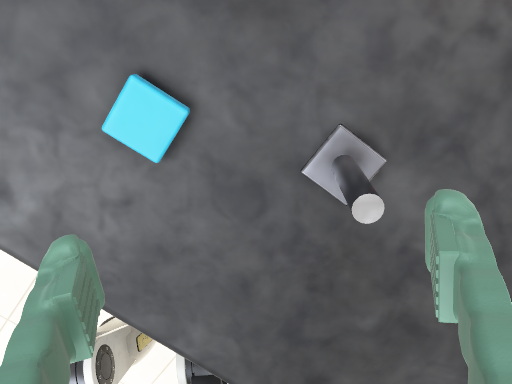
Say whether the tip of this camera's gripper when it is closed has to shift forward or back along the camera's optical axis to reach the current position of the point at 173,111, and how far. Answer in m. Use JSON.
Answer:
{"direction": "forward", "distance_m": 0.160}

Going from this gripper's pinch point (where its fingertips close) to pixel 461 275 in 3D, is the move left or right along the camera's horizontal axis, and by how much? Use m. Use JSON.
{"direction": "right", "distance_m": 0.056}

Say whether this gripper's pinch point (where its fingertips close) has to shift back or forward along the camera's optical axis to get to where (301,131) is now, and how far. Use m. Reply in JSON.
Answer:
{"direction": "forward", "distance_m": 0.176}

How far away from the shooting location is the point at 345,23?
0.324 meters

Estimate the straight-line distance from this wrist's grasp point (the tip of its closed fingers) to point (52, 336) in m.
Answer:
0.078

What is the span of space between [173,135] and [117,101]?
47 mm

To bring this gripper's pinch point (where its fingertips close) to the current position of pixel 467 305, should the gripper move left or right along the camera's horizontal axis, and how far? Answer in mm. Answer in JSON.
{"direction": "right", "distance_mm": 52}

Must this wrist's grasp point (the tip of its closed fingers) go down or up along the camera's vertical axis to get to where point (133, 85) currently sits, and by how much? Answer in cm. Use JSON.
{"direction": "up", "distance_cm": 10.0}

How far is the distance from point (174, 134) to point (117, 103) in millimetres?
47

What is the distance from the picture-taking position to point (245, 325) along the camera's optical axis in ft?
1.368

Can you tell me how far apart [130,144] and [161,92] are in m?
0.047

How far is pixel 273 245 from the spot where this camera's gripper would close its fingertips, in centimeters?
21.4

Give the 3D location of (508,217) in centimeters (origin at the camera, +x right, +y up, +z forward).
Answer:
(21.0, -2.1, 37.6)

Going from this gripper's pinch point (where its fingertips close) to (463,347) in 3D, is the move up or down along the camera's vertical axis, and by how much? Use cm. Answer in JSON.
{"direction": "down", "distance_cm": 1.9}

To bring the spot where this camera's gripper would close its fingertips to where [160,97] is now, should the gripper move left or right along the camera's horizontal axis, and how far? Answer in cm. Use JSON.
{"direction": "left", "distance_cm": 7.1}

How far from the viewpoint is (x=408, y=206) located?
37.4cm

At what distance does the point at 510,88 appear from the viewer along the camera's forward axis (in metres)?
0.339

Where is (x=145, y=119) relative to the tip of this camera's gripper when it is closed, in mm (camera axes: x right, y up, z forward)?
(-83, 76, 162)

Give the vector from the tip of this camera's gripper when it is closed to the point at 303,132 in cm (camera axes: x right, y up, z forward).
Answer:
(3.6, 6.9, 17.7)

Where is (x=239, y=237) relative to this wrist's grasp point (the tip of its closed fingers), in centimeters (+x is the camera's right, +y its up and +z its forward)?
(-1.5, -1.7, 20.9)
